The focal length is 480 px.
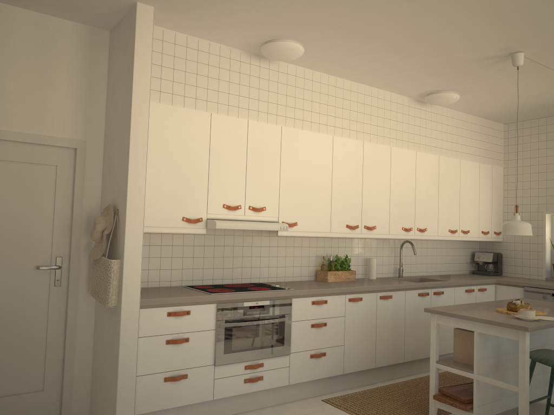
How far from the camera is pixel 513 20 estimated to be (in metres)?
3.27

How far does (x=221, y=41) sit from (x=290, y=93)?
78cm

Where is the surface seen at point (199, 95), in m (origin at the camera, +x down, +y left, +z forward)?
(-0.85, 0.61, 3.74)

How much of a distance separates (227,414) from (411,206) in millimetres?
2844

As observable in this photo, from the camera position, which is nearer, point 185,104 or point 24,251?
point 24,251

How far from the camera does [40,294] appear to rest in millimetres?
3392

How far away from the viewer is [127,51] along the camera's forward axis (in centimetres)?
329

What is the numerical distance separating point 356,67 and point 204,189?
179 cm

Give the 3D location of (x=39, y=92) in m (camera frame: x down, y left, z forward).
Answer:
(-0.79, 1.68, 3.38)

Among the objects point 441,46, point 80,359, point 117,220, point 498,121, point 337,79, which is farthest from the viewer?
point 498,121

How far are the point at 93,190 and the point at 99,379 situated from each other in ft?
4.46

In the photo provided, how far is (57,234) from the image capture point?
11.3ft

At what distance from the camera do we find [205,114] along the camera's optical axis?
3760 mm

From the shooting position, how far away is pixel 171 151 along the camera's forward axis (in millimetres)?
3586

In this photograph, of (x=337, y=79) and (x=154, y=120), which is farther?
(x=337, y=79)

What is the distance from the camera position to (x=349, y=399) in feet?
13.3

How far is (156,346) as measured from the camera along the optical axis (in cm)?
325

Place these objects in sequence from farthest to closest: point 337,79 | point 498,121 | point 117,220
point 498,121 → point 337,79 → point 117,220

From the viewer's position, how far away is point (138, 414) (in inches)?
125

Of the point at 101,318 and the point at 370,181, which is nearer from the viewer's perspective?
the point at 101,318

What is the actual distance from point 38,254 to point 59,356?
2.48ft

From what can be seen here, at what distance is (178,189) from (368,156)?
6.79 feet

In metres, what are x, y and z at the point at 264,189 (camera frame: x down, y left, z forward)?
(-0.12, 0.10, 4.06)
